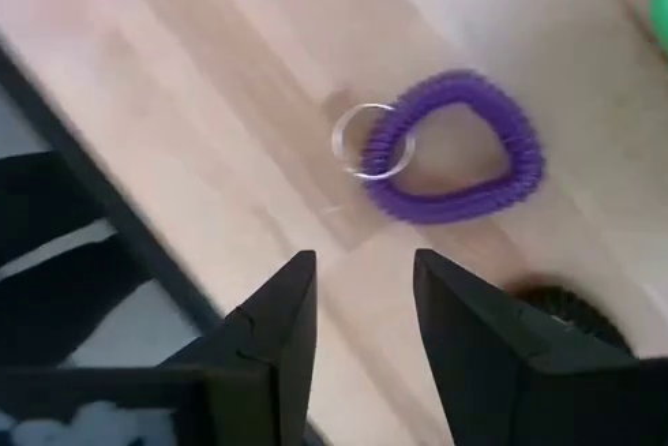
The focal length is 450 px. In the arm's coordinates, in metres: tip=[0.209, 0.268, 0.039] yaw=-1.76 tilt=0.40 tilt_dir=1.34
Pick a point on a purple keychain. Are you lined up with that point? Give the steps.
Purple keychain: pixel (451, 161)
Where the gripper would land: (413, 214)
Offset right in the image ≈ 0.010 m
Offset up in the image ≈ 0.017 m
Image right, in the arm's axes = (cos(yaw), sin(yaw)) = (cos(-1.76), sin(-1.76)) = (-0.188, -0.982)
Image up, in the arm's axes = (-sin(yaw), cos(yaw)) = (0.982, -0.188)
Move = offset right × image right + offset up × image up = 0.010 × (-0.188, -0.982) + 0.017 × (0.982, -0.188) = (0.015, -0.013) m
New position = tip + move = (0.209, 0.268) + (0.015, -0.013) = (0.224, 0.255) m
Distance to move = √(0.015² + (-0.013)²) = 0.01985 m
Lined up (within 0.02 m)? 0.01985 < 0.02, so yes
